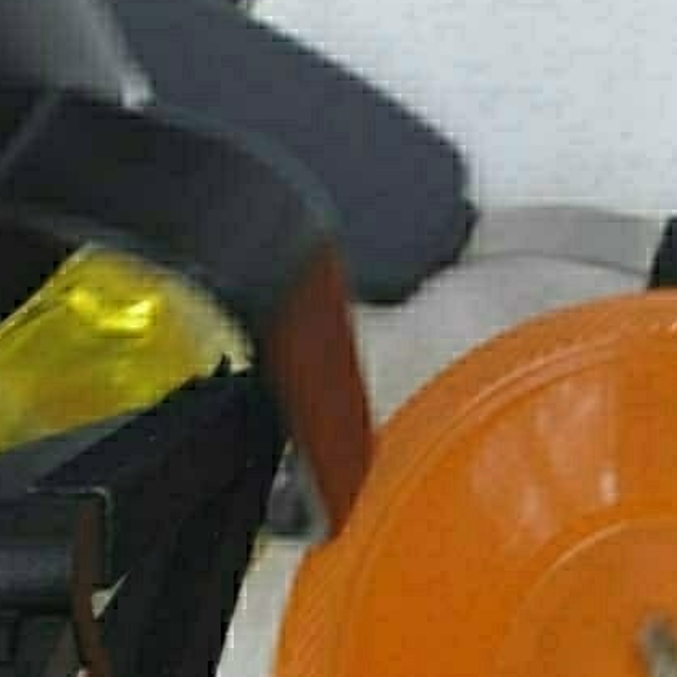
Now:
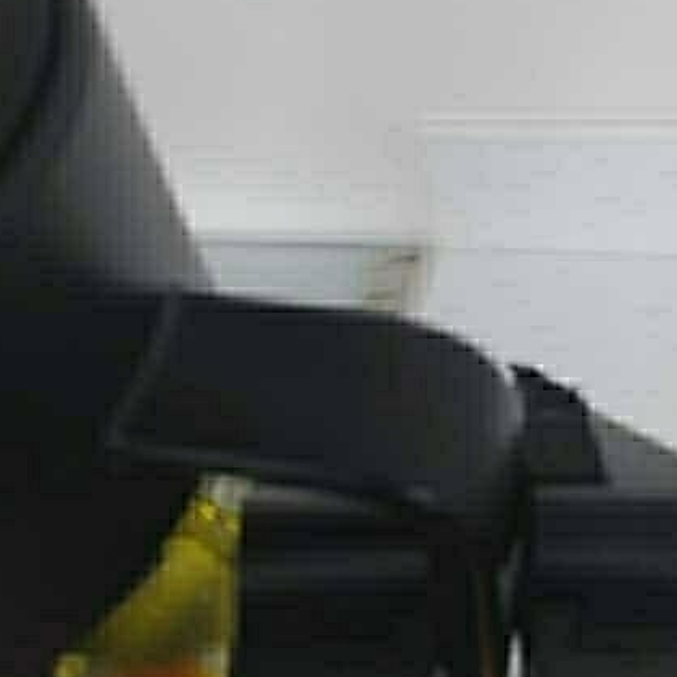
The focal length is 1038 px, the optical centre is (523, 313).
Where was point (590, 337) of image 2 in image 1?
out of view
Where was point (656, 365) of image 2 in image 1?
out of view
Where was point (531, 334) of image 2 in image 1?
out of view
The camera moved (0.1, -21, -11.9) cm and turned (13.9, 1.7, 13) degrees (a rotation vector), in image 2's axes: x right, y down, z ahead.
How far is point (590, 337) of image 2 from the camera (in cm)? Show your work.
Same point in image 1: out of view, so can't triangulate
Depth ≈ 58.7 cm
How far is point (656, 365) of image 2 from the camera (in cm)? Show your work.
Same point in image 1: out of view, so can't triangulate
Depth ≈ 57.6 cm
